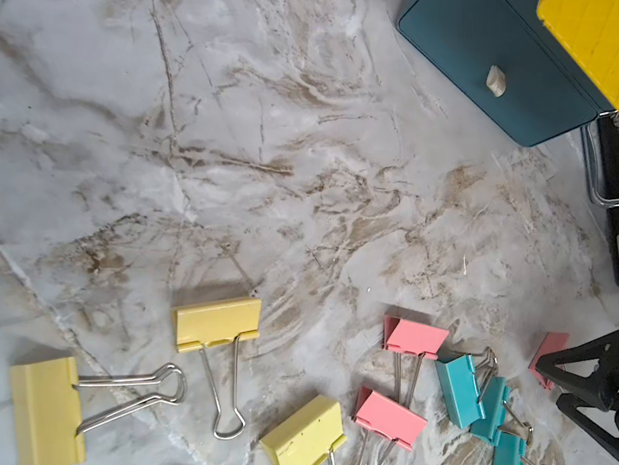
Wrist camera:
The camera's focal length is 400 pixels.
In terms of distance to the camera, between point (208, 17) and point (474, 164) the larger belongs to point (474, 164).
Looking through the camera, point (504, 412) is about 0.339 meters away.
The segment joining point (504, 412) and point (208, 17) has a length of 0.371 meters.
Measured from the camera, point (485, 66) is 0.369 meters away.
